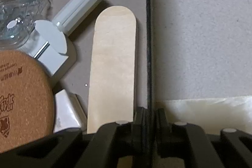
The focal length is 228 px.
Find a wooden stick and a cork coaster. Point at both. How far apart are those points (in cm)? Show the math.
Wooden stick: pixel (113, 66), depth ≈ 16.6 cm
Cork coaster: pixel (10, 101), depth ≈ 14.8 cm
Offset across the image ≈ 8.4 cm
Depth offset = 16.6 − 14.8 = 1.8 cm
Straight-line distance = √(offset across the image² + depth offset²) = √(8.4² + 1.8²) = 8.6 cm
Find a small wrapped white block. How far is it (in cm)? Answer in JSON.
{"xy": [68, 110], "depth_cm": 15.2}
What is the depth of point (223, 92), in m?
0.172
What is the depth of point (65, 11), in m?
0.171
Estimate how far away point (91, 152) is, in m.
0.067
